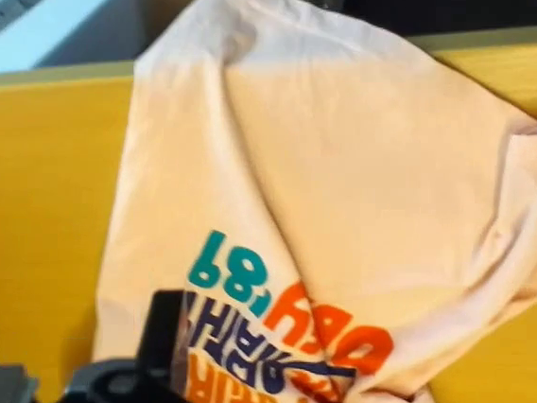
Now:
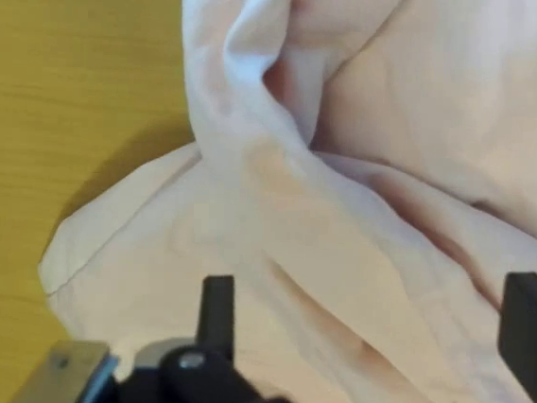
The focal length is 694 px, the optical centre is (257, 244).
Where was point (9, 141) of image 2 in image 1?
[65, 310]
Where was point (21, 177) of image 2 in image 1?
[76, 327]
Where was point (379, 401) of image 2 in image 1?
out of view
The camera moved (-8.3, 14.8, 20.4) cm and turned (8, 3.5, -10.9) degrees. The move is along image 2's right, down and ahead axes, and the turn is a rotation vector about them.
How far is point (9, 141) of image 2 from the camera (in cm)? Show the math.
In image 1: (65, 310)
Lens distortion: small
With the camera's turn undone = (65, 310) rotated by (-8, -3.5, 10.9) degrees = (-5, 368)
Parallax in y = 368 - 141 = 227 px
Pixels from centre = 368 - 244 = 124 px
Depth = (focal length * move down - pixels from centre * move ahead) / parallax = (694 * 14.8 - 124 * 20.4) / 227 = (10271.2 - 2529.6) / 227 = 7741.6 / 227 = 34.1 cm
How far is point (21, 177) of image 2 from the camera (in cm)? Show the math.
In image 1: (76, 327)
Lens distortion: small
With the camera's turn undone = (76, 327) rotated by (-8, -3.5, 10.9) degrees = (3, 388)
Parallax in y = 388 - 177 = 211 px
Pixels from centre = 388 - 244 = 144 px
Depth = (focal length * move down - pixels from centre * move ahead) / parallax = (694 * 14.8 - 144 * 20.4) / 211 = (10271.2 - 2937.6) / 211 = 7333.6 / 211 = 34.8 cm
